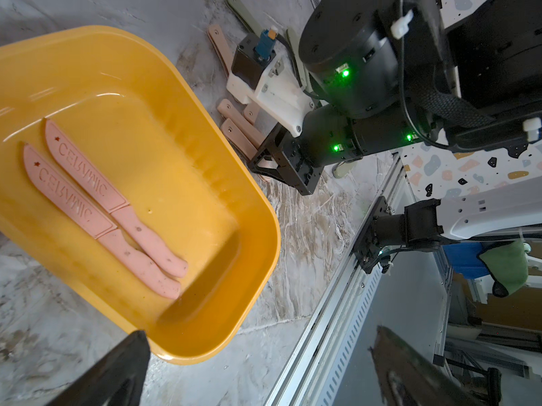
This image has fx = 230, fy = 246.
How far would I have to move to get from point (287, 162) to the tub @ (221, 165) in a straight line? A rough figure will do. Tell me briefly.
I get 72 mm.
Please verify whether the lens is less than 97 mm from point (330, 159). (yes/no)
no
what depth is the tub @ (221, 165) at
A rough figure will do. Tell me briefly.
Its depth is about 247 mm.
Need depth of point (422, 314) from the camera. A rough figure will do. Tell me briefly.
The depth is 681 mm.
If you measured from the camera, would point (216, 187) or point (287, 162) be closer? Tell me briefly.
That would be point (287, 162).
Out of point (335, 247) and point (44, 111), which is closer in? Tell me briefly.
Going with point (44, 111).
